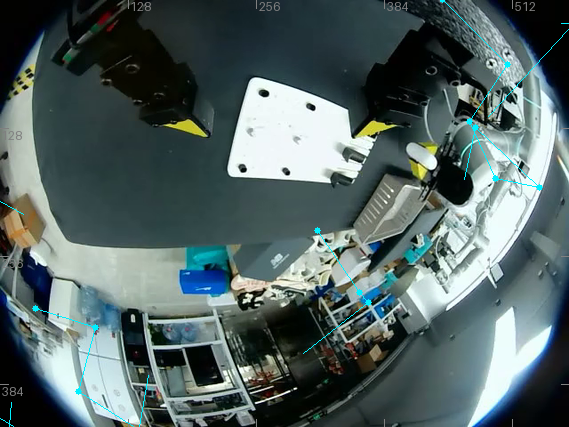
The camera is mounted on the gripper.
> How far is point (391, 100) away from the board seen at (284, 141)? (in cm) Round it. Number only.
24
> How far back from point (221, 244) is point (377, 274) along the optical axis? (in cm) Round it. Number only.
215
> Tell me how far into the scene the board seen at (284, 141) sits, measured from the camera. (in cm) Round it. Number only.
29
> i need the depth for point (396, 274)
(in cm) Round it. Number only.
309
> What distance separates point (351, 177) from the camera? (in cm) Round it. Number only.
42
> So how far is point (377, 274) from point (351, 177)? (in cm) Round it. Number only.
279
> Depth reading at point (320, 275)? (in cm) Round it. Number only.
113
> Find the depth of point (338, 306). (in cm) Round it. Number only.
331
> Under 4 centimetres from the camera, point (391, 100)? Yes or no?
No
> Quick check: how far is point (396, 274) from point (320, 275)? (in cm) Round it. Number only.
304
